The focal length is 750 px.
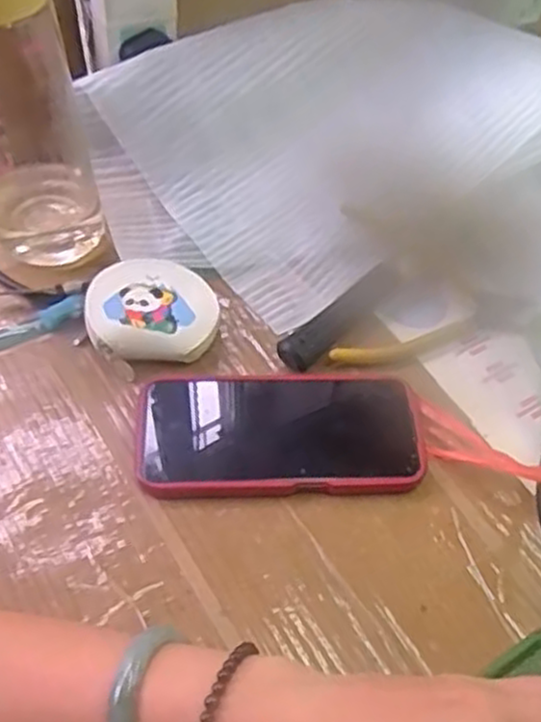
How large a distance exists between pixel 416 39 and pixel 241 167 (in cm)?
14.6

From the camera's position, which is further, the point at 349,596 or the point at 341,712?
the point at 349,596

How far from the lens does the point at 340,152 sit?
1.777 feet

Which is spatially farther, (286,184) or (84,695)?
(286,184)

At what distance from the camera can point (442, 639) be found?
0.38m

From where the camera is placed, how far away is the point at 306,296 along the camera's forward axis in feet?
1.73

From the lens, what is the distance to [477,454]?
436 millimetres

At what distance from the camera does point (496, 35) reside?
20.42 inches

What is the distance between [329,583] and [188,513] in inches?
3.50

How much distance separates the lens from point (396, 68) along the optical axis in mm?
537

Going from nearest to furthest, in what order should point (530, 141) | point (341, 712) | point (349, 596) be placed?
point (341, 712) → point (349, 596) → point (530, 141)

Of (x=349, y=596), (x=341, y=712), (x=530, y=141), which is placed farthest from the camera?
(x=530, y=141)

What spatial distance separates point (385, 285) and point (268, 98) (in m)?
0.15

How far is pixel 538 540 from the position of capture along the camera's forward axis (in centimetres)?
41.4

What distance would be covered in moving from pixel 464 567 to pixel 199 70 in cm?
37.1

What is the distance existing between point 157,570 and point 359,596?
110 mm

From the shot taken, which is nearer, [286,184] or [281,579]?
[281,579]

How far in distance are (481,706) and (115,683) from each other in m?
0.15

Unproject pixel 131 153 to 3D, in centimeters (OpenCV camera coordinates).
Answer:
(-9.5, -14.1, 55.3)

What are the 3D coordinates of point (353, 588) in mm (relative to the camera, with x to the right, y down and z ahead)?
(46, 125, 398)

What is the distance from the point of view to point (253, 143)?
551 mm

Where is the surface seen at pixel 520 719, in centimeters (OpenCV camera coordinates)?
(9.4, 13.4, 26.2)

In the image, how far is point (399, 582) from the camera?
0.40 m
